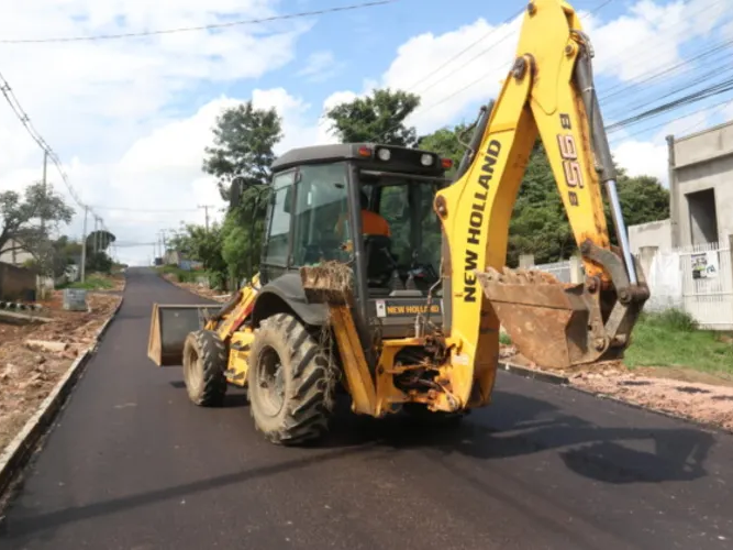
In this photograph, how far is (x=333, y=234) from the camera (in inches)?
250

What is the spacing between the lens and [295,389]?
5890 millimetres

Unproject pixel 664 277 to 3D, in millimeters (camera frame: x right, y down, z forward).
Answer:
(6517, 61, 14631)

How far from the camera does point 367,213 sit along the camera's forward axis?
257 inches

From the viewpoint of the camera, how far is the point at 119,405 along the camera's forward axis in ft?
28.1

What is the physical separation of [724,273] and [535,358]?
10.4 metres

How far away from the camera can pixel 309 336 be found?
20.0 feet

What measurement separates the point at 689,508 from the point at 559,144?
2.62 m

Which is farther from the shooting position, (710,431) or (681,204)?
(681,204)

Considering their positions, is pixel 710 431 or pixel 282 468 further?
pixel 710 431

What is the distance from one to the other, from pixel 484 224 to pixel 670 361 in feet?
25.1

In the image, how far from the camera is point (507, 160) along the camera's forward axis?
5026 mm

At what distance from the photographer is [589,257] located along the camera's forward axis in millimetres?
4235

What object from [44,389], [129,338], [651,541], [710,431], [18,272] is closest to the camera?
[651,541]

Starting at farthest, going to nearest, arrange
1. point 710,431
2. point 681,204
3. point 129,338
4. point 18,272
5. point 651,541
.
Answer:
point 18,272
point 681,204
point 129,338
point 710,431
point 651,541

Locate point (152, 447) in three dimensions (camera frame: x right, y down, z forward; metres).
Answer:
(-2.04, 1.64, 6.40)

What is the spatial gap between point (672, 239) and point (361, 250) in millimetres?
18802

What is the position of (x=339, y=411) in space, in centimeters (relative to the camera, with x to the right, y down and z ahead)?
(-31, 157, 767)

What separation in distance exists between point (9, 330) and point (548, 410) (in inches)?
699

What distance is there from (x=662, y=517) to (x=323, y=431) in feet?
9.57

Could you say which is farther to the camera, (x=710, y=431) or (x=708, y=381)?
(x=708, y=381)

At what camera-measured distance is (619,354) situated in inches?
161

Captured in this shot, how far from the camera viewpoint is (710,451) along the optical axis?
5953 mm
